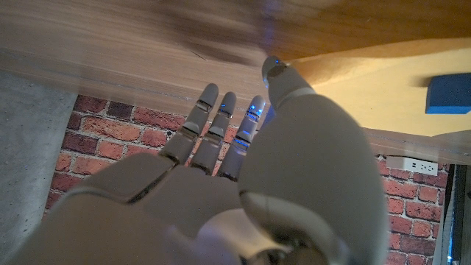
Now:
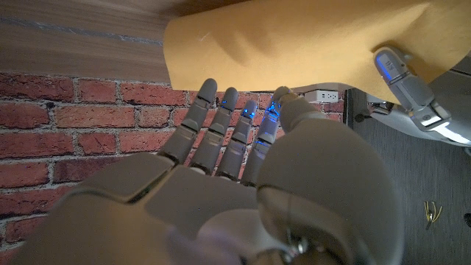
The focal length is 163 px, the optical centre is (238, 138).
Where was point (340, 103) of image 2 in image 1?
[441, 176]
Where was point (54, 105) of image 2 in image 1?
[171, 133]
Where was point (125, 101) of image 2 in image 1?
hidden
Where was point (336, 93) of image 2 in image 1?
[435, 165]
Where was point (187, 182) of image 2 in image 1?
on the gripper
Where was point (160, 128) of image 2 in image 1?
hidden
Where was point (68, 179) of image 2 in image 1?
hidden
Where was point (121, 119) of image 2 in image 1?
hidden
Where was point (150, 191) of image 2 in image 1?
on the gripper
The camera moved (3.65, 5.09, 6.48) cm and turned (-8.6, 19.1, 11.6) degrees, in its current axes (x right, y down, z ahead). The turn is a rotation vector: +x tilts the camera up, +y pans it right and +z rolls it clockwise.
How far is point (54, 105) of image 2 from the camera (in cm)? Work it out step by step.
Match in image 1: (171, 133)
Lens distortion: small
Without the rotation = (171, 133) rotated by (8.6, -19.1, -11.6) degrees = (91, 128)
Parallax in x = 91 - 54 = 37 px
Pixels from centre = 91 - 238 = -147 px
Depth = (focal length * move right - pixels from centre * move ahead) / parallax = (163 * 3.65 - (-147) * 6.48) / 37 = (594.95 - (-952.56)) / 37 = 1547.51 / 37 = 41.8 cm
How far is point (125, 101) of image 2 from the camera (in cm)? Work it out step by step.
Match in image 1: hidden, so can't triangulate
Estimated depth ~ 48.6 cm
